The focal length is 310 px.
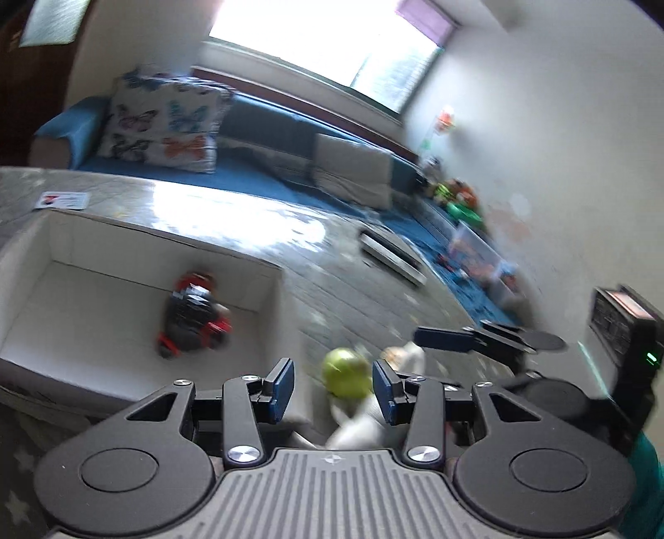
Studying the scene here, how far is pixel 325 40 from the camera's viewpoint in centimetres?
201.4

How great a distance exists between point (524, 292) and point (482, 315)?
58.0 centimetres

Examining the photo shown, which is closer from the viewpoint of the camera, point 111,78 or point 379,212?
point 111,78

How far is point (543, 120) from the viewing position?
5.250 feet

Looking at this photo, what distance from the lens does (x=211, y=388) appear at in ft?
0.82

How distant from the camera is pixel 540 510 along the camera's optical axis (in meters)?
0.04

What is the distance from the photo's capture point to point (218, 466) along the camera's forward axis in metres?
0.06

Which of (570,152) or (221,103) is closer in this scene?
(221,103)

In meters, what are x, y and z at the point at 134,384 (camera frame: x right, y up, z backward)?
(-0.169, -0.079, -0.212)

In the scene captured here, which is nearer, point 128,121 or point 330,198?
point 128,121

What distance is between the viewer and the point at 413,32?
2.15 m

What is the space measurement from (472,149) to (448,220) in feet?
2.32

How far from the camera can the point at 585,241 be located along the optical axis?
1.45m

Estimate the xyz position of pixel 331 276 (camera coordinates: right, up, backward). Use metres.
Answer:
(-0.005, 0.024, -0.499)

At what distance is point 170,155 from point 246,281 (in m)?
1.27

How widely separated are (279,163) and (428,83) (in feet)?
6.32

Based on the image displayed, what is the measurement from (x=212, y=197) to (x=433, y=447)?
1.831 ft

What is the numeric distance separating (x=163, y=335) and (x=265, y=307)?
0.12 metres

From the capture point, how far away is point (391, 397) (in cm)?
10.7

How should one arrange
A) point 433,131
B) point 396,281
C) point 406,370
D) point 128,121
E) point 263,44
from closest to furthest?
point 406,370 < point 396,281 < point 128,121 < point 263,44 < point 433,131

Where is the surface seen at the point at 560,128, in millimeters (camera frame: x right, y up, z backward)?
(1582, 1146, -1503)

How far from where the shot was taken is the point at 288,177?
1.76m

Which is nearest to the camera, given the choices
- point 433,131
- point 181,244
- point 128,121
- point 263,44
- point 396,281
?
point 181,244
